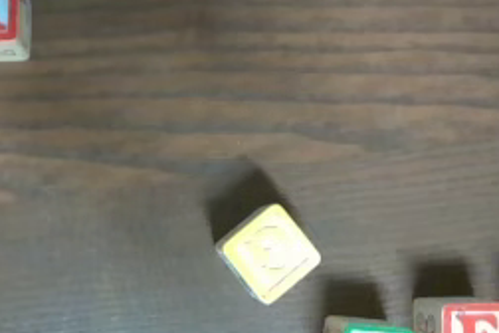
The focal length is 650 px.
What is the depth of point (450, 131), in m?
0.301
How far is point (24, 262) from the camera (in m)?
0.285
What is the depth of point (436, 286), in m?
0.293
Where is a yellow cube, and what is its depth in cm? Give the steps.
Location: (268, 252)
Opposite edges: (245, 223), (294, 284)
Span in pixels = √((294 − 245)² + (284 − 223)²) = 78 px
Physical span ≈ 3.2 cm
Distance = focal length × physical span / span in pixels = 650 × 3.2 / 78 = 26.7 cm
